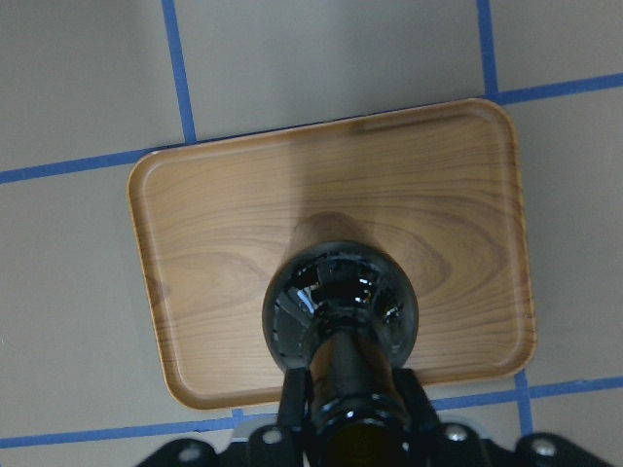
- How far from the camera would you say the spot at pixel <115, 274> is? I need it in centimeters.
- about 39 centimeters
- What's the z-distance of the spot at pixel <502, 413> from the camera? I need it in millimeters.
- about 380 millimeters
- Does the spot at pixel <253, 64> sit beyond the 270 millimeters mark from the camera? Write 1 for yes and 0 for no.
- 1
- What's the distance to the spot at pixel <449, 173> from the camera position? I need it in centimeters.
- about 36 centimeters
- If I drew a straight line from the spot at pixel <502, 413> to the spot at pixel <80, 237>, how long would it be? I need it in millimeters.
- about 390 millimeters
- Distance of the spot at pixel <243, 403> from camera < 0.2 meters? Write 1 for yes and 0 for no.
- 0
